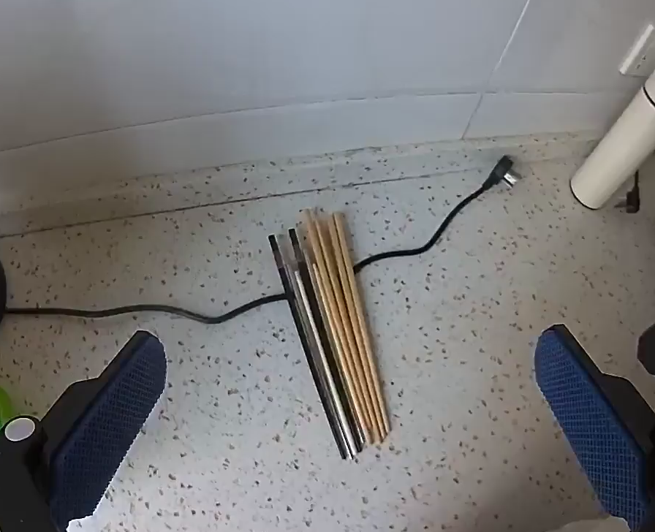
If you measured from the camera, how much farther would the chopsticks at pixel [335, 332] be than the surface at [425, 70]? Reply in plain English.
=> by 6.5 cm
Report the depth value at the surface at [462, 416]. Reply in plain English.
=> 42.3 cm, roughly.
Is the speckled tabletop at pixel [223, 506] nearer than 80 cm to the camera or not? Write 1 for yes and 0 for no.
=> 1
